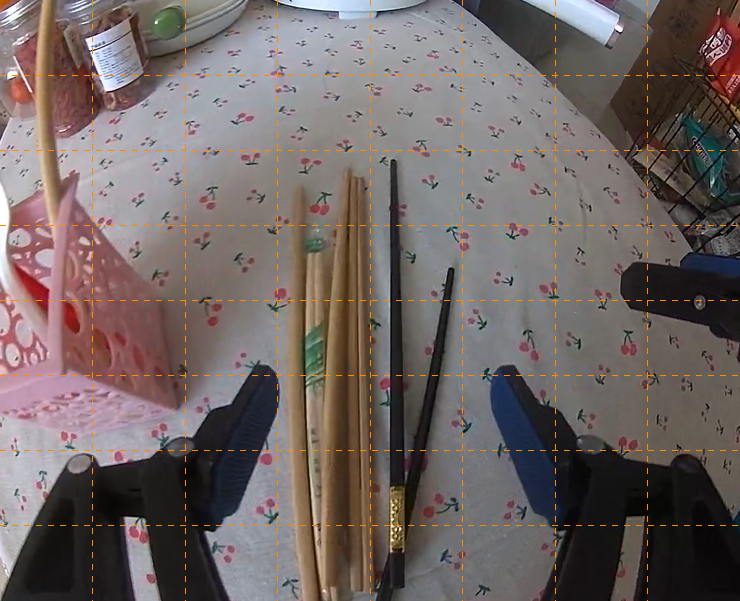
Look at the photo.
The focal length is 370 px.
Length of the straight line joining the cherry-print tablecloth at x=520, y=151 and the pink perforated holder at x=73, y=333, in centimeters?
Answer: Approx. 29.7 centimeters.
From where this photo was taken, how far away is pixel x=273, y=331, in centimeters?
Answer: Approx. 18.8 centimeters.
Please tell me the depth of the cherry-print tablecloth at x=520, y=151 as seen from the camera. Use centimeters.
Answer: Approx. 25.6 centimeters.
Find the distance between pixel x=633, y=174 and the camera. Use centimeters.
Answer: Approx. 26.0 centimeters.
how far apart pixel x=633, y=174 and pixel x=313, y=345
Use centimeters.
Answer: Approx. 30.8 centimeters.
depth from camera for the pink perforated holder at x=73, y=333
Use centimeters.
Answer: Approx. 8.9 centimeters.
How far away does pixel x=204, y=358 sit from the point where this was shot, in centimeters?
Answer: Approx. 17.9 centimeters.
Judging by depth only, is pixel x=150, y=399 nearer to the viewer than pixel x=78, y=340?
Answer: No.
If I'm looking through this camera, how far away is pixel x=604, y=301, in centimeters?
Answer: Approx. 20.8 centimeters.
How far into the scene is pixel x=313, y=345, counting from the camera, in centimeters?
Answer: Approx. 18.1 centimeters.
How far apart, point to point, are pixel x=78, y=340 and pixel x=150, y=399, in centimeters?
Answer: Approx. 5.4 centimeters.
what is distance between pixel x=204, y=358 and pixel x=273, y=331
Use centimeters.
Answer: Approx. 4.0 centimeters.
